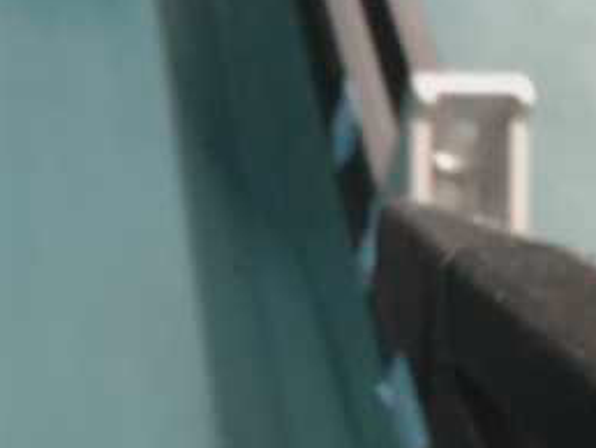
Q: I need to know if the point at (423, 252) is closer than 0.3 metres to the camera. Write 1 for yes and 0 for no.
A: 1
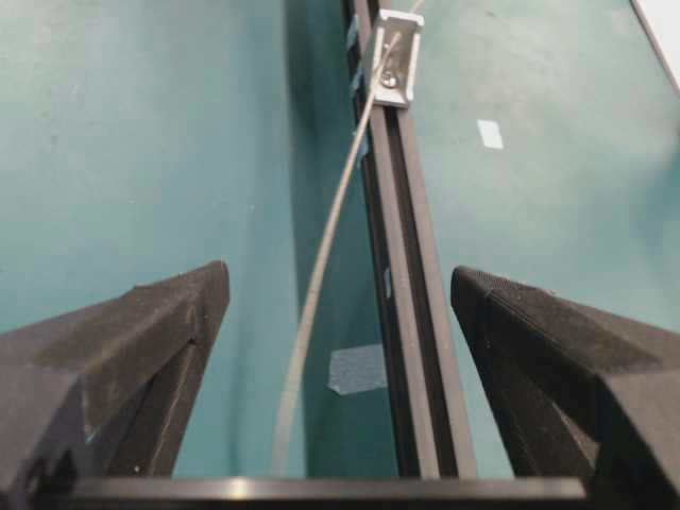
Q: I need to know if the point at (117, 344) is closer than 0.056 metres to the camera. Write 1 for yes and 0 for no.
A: 0
